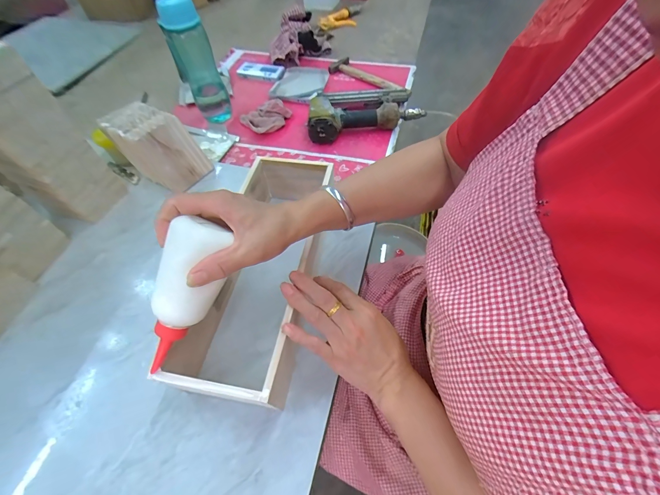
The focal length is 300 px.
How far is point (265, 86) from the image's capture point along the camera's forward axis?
0.816 metres

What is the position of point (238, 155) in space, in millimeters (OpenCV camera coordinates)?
(-201, -201, 647)

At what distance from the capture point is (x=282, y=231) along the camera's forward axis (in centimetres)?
29.2

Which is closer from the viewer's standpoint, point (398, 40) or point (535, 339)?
point (535, 339)

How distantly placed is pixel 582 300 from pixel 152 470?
426 millimetres

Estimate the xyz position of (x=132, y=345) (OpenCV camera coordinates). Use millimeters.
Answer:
(-269, 134, 402)

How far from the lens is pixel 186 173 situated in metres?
0.555

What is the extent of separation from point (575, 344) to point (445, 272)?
0.339 ft

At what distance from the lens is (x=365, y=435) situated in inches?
15.91

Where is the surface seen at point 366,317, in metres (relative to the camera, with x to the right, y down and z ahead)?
(0.040, 0.076, 0.321)

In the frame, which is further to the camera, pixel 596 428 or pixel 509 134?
pixel 509 134

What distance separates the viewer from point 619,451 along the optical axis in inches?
4.85

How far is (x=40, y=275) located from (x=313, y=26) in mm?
1002

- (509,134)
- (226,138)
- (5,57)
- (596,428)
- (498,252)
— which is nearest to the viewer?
(596,428)

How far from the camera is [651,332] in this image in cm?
12.0

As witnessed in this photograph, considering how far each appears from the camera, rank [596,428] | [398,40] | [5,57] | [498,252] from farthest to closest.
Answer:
1. [398,40]
2. [5,57]
3. [498,252]
4. [596,428]

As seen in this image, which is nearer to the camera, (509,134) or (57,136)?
(509,134)

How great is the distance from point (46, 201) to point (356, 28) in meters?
1.035

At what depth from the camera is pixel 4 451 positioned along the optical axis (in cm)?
33.0

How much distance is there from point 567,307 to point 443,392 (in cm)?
11.0

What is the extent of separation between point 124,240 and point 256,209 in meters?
0.344

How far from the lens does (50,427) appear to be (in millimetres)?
347

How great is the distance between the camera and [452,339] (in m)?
0.214
